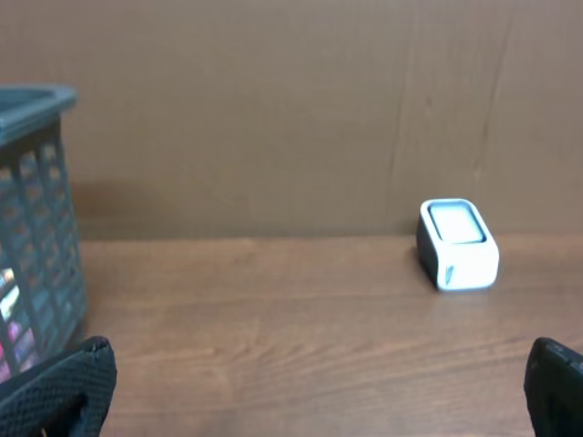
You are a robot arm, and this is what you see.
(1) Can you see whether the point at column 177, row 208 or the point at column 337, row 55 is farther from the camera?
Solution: The point at column 177, row 208.
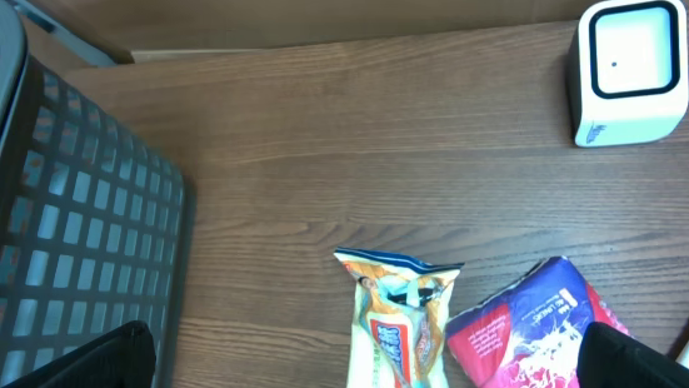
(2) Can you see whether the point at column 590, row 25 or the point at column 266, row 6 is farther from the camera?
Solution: The point at column 266, row 6.
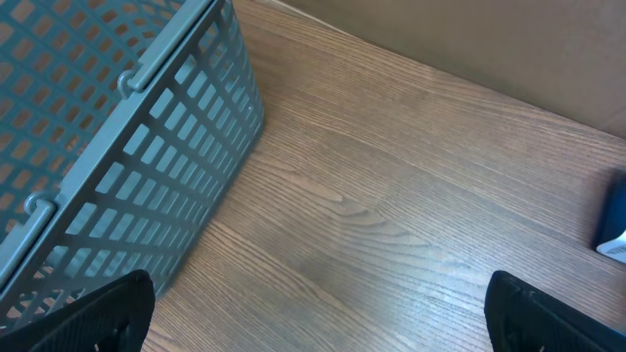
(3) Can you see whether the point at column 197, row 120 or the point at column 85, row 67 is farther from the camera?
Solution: The point at column 85, row 67.
